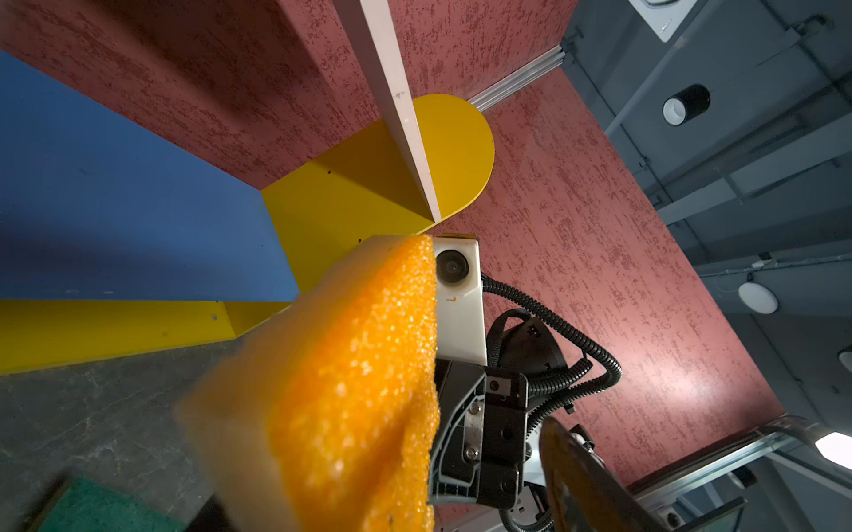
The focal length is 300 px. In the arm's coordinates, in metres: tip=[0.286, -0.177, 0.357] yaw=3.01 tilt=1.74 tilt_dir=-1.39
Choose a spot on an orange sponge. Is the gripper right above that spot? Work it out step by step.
Orange sponge: pixel (291, 431)
Spot straight below the gripper: below the picture
Offset right in the picture ~ -0.038 m
Offset up in the picture ~ -0.043 m (as if seen from straight overhead; perspective puts the point's pixel above the landing spot)
Picture right, in the arm's axes = (cos(yaw), sin(yaw)) = (cos(3.01), sin(3.01)) = (-0.991, 0.131)
Picture up, in the arm's axes = (-sin(yaw), cos(yaw)) = (-0.131, -0.991)
Move = offset right * picture right + offset up * picture up = -0.038 * (-0.991, 0.131) + (-0.043) * (-0.131, -0.991) = (0.043, 0.038) m
New position = tip + move = (0.286, -0.177) + (0.043, 0.038) = (0.329, -0.139) m
Distance to move = sqrt(0.043**2 + 0.038**2) = 0.057 m
Lined up (within 0.02 m)? 0.057 >= 0.02, so no
